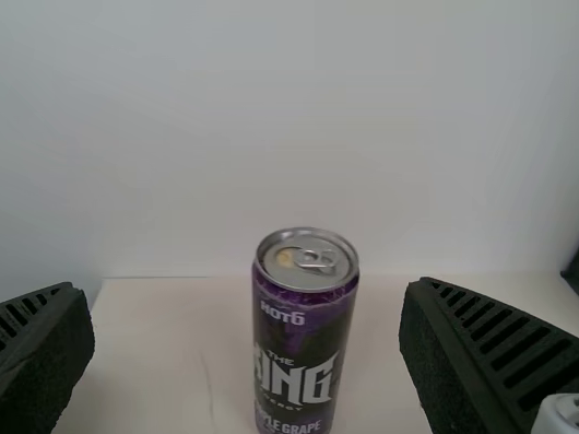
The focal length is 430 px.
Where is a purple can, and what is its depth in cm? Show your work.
Location: (303, 350)
Edges: (253, 340), (346, 340)
Apparent span = 346 − 253 = 93 px
Real span ≈ 5.2 cm
Depth = focal length × real span ÷ apparent span = 430 × 5.2 ÷ 93 = 24.0 cm
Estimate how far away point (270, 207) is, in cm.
39.2
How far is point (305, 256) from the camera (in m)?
0.223
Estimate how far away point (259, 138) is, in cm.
35.3
